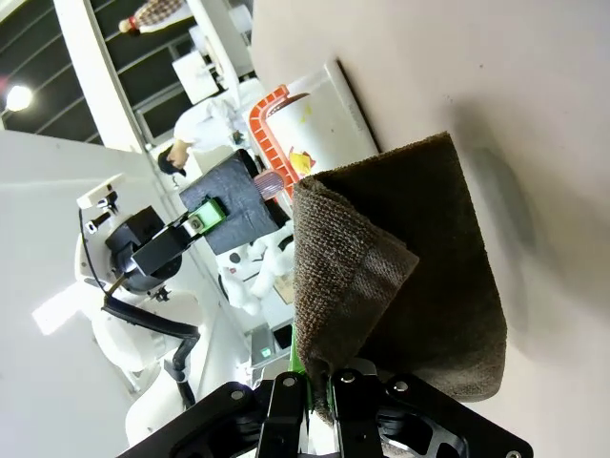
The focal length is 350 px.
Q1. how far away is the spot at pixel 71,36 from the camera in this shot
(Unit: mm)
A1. The spot at pixel 71,36 sits about 3837 mm away.

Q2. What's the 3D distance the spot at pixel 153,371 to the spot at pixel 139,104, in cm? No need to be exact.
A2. My estimate is 391 cm.

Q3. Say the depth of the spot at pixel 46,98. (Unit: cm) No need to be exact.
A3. It's about 400 cm away.

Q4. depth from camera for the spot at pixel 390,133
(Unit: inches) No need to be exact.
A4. About 10 in.

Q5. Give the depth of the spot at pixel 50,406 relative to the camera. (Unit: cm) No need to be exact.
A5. Looks like 147 cm.

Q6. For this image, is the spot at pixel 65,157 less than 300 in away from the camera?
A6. yes

